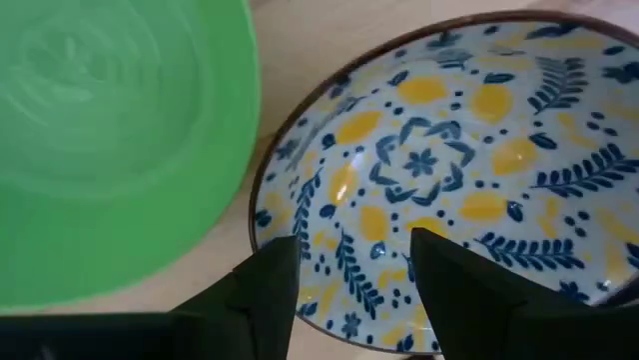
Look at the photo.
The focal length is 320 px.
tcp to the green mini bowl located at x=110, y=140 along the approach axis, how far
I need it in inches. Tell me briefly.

Roughly 0.9 inches.

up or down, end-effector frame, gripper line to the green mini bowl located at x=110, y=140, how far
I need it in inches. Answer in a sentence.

I'd say 1.1 inches up.

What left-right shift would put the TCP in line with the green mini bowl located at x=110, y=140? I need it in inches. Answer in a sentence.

That's 3.6 inches to the left.

